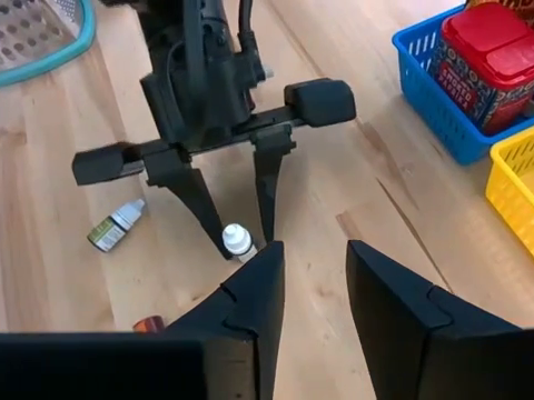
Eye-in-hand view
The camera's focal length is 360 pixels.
The small white-capped bottle at <239, 246> is on the left or the right of the end effector? -> Aligning the TCP with the small white-capped bottle at <239, 246> requires a shift to the left.
Within 50 millimetres, is the end effector aimed at the red can at <494, 59>? Yes or no? -> No
In gripper-forward terms, how far away is the small white-capped bottle at <239, 246> from the tips (mm)? -> The approach-axis offset between the TCP and the small white-capped bottle at <239, 246> is 125 millimetres.
In gripper-forward terms, how far away is the red can at <494, 59> from the tips (mm)? -> The axial distance from the jaws to the red can at <494, 59> is 138 millimetres.
